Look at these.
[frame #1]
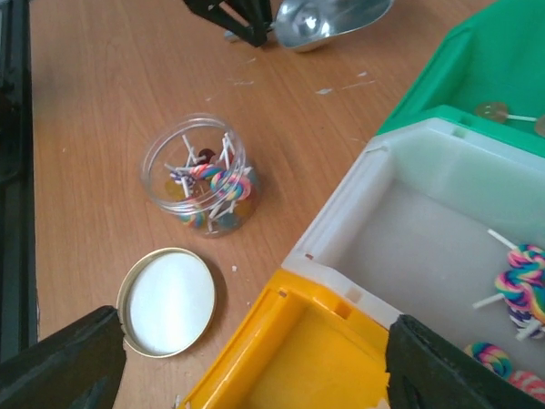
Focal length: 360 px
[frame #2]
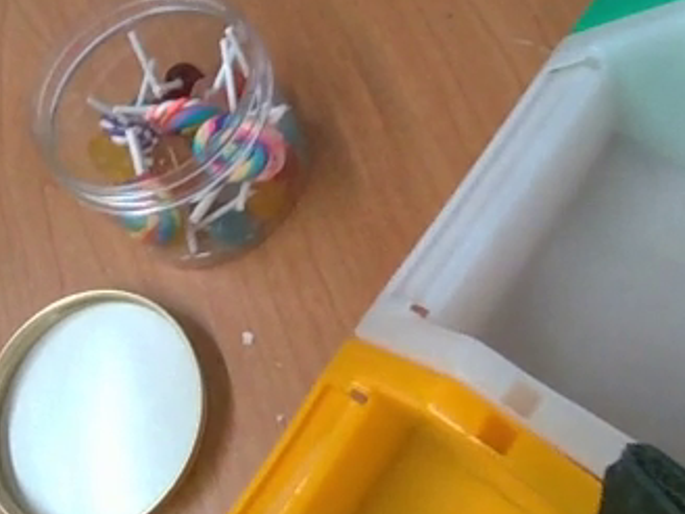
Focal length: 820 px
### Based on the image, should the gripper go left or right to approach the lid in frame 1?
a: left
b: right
a

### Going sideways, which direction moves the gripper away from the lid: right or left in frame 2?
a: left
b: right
b

